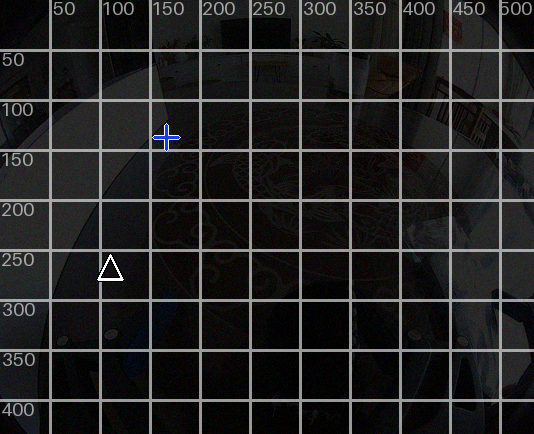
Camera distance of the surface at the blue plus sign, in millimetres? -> 238 mm
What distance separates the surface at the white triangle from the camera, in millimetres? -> 126 mm
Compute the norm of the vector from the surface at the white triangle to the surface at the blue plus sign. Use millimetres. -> 192 mm
